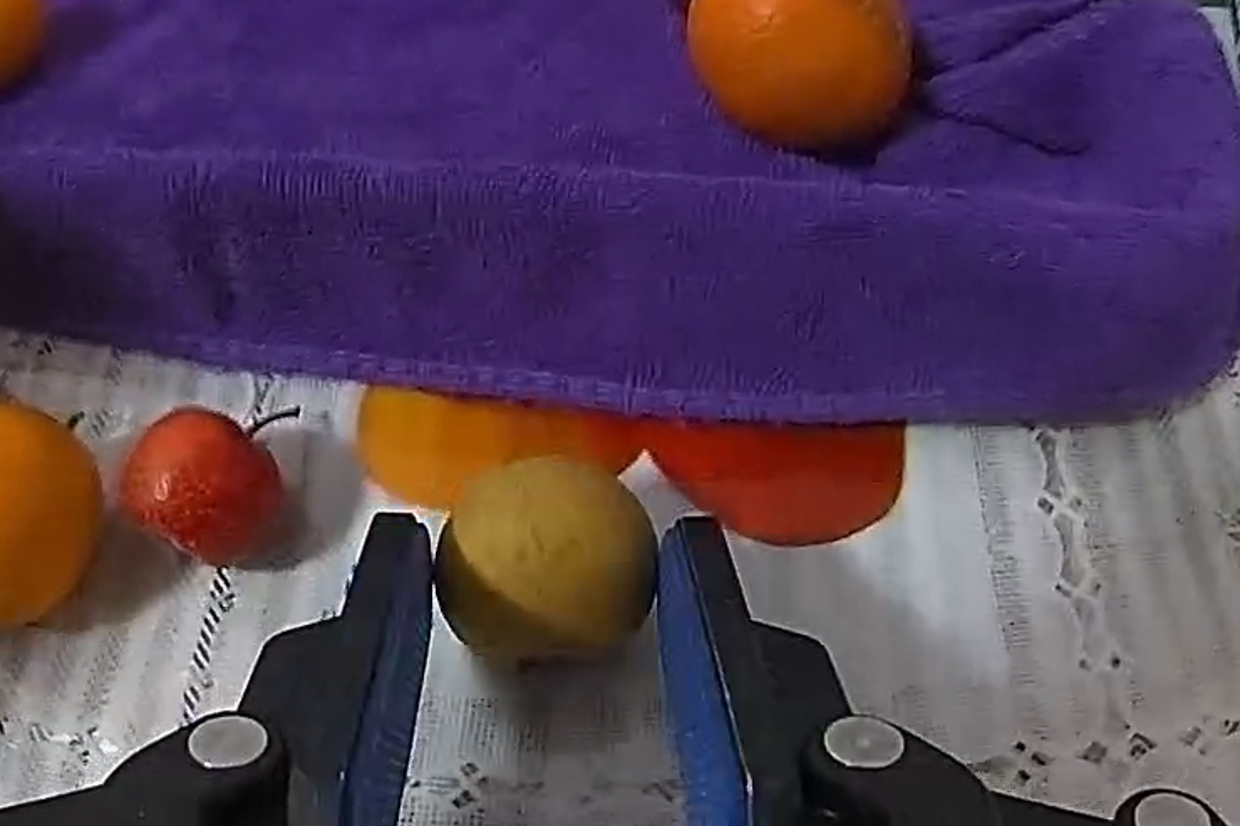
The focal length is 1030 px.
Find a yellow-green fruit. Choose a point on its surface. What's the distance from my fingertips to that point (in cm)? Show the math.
Where the fingertips would meet: pixel (552, 568), depth ≈ 12.9 cm
Yellow-green fruit: pixel (547, 547), depth ≈ 10.7 cm
Forward = object depth - fingertip depth = 10.7 - 12.9 = -2.2 cm
Right of the fingertips ≈ -0.1 cm
Down from the fingertips ≈ -0.9 cm
Distance = sqrt(forward^2 + right^2 + down^2) = sqrt((-2.2)^2 + (-0.1)^2 + (-0.9)^2) = 2.4 cm
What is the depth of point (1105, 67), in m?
0.159
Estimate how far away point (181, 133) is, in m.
0.206
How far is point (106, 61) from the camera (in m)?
0.229
